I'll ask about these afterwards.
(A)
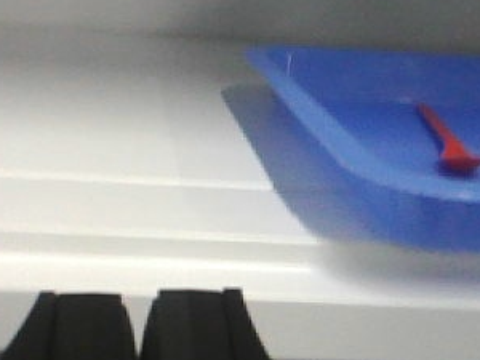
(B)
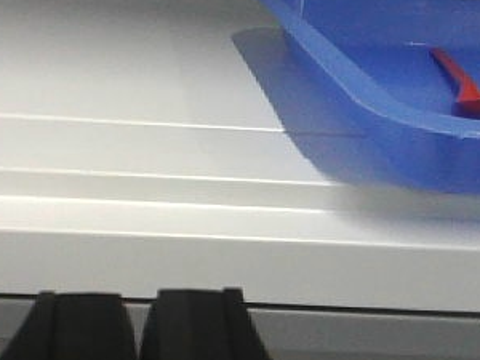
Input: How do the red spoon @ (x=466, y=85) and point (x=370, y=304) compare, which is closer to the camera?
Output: Point (x=370, y=304).
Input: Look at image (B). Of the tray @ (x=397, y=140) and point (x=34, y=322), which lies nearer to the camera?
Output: Point (x=34, y=322).
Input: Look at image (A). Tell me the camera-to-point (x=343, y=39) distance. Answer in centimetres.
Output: 68.8 centimetres.
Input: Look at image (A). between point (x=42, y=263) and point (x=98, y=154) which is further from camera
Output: Point (x=98, y=154).
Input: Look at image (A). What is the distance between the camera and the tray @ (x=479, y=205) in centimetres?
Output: 26.1 centimetres.
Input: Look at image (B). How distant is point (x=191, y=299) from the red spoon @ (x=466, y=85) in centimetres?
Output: 32.0 centimetres.
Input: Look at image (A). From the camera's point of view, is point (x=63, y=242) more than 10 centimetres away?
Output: Yes.
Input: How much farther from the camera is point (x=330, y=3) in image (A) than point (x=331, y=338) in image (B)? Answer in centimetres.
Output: 40.3 centimetres.
